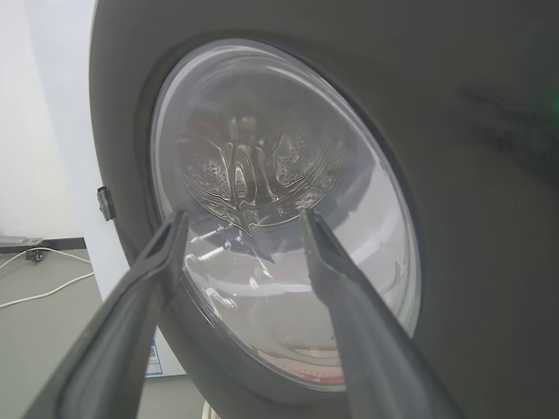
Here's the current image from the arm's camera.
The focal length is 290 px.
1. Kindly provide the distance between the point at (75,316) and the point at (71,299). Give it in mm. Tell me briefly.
Close to 85mm.
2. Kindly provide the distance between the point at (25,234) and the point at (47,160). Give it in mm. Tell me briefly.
Close to 329mm.
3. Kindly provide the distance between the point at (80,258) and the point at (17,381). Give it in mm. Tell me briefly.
Close to 482mm.
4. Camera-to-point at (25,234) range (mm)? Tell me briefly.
975mm or so.
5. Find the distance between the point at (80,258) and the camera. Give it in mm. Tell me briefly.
986mm or so.
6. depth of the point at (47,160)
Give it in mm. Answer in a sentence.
It's 882mm away.
